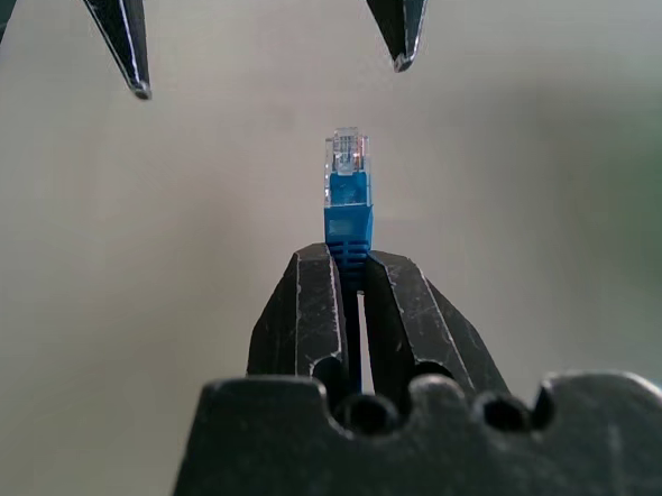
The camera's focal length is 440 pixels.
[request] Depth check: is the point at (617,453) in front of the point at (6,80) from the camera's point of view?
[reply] Yep
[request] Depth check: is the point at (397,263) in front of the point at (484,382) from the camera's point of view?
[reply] Nope
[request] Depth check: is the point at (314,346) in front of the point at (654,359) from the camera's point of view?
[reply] Yep
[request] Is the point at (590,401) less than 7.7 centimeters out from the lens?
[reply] Yep
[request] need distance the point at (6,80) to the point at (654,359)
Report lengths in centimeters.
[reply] The distance from the point at (6,80) to the point at (654,359) is 24.9 centimeters.
